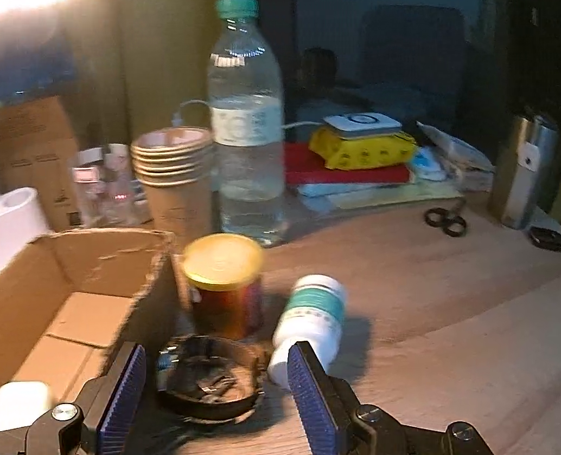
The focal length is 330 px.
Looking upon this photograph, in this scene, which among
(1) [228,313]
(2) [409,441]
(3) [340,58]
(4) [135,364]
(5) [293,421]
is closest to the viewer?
(2) [409,441]

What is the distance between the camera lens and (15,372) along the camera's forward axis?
17.6cm

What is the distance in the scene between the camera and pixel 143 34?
35.6 centimetres

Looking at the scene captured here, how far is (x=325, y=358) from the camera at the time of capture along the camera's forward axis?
0.191 m

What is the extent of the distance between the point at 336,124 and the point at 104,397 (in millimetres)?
401

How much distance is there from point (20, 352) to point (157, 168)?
19.0 centimetres

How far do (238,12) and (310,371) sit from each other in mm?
259

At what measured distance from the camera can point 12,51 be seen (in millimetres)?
284

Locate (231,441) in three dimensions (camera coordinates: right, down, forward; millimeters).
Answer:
(-24, 126, 167)

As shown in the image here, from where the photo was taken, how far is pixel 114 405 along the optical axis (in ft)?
0.234

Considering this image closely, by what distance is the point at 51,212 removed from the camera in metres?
0.326

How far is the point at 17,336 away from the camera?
0.186m

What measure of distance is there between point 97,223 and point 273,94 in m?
0.201

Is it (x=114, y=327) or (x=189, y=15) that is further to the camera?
(x=189, y=15)

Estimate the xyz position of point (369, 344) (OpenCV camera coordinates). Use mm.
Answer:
(70, 86, 236)

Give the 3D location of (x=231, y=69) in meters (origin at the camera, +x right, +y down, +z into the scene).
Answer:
(-0.035, -0.129, 0.250)

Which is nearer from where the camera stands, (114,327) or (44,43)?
(114,327)

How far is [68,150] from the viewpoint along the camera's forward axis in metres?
0.300

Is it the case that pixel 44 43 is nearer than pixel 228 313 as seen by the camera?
No

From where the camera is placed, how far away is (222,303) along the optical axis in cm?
21.1

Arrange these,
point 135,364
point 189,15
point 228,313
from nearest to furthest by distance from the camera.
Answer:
point 135,364 → point 228,313 → point 189,15

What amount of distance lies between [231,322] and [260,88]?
184 millimetres

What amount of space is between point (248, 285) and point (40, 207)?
11.28 inches
